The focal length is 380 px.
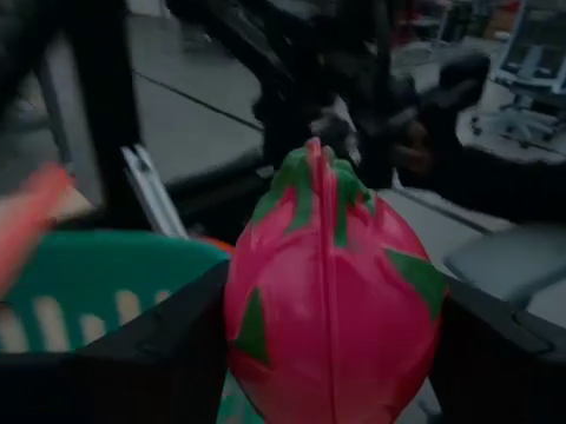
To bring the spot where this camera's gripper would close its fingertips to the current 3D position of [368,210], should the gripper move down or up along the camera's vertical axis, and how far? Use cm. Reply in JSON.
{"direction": "up", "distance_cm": 2.1}

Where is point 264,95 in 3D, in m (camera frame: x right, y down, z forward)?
(-0.024, -0.150, 0.495)

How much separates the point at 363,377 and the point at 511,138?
287.0cm

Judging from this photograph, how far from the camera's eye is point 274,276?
74mm

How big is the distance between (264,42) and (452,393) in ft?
1.547

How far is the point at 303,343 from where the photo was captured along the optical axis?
0.071m

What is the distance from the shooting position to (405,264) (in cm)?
7.6

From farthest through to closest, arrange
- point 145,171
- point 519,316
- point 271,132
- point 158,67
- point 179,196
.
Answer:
point 158,67, point 271,132, point 179,196, point 145,171, point 519,316

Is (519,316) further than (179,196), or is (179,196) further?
(179,196)

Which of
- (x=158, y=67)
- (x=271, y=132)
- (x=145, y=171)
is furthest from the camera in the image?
(x=158, y=67)

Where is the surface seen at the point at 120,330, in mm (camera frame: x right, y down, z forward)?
(-28, 21, 66)

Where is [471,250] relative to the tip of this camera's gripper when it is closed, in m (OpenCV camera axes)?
(0.204, 0.024, 0.323)

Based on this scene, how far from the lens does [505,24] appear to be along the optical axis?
291.6cm

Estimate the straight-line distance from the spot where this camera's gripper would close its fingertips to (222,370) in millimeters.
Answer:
37

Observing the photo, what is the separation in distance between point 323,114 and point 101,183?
0.292 m

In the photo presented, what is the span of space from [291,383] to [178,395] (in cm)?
2.2

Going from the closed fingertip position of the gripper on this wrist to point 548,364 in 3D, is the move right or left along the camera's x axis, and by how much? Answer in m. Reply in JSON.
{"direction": "right", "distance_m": 0.028}

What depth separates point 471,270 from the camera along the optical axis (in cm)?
40.2

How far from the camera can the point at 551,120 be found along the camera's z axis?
2.341 m

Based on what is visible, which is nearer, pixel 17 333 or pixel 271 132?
pixel 17 333

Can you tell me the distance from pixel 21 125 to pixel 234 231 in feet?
6.147

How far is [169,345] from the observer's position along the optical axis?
0.060 metres

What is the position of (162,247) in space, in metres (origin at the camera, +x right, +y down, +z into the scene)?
(-0.078, 0.023, 0.246)

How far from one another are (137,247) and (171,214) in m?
0.096

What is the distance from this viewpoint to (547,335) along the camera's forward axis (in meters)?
0.063

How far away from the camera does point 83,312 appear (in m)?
0.259
